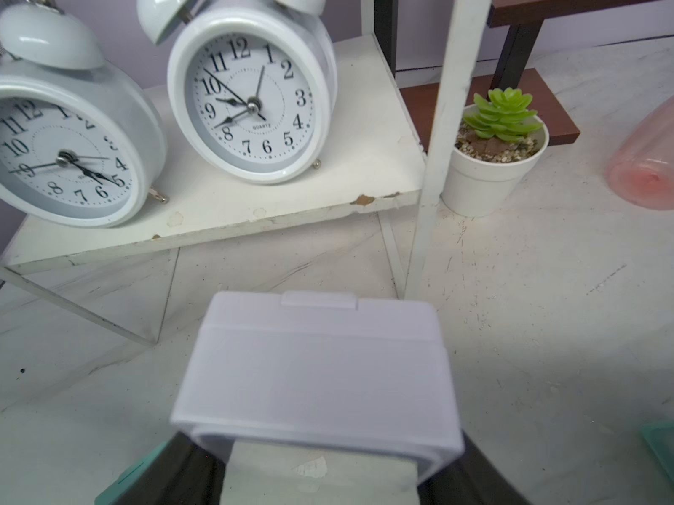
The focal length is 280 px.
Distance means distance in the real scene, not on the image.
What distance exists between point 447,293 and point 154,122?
0.948 feet

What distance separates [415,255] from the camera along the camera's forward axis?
0.212 meters

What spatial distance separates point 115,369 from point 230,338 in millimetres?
339

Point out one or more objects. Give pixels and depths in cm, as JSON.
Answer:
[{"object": "white clock", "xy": [318, 376], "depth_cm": 6.0}]

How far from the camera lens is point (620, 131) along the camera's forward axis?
39.3 centimetres

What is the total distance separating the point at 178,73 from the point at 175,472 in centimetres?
14.2

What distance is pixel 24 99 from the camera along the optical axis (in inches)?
4.76

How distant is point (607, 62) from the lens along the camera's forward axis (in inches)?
18.41

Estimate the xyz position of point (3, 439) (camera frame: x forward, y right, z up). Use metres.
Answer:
(0.273, -0.350, -0.183)

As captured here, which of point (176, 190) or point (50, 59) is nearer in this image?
point (50, 59)

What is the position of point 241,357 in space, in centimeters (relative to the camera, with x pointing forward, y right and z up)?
(6.2, -2.2, -2.2)

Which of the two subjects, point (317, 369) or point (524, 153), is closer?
point (317, 369)

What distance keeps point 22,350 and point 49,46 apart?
1.291ft

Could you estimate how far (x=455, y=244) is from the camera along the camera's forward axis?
335 mm

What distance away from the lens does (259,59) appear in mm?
130

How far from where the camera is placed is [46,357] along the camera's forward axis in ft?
1.033

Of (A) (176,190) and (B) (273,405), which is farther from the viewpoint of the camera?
(A) (176,190)

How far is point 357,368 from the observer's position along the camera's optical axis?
0.061 metres
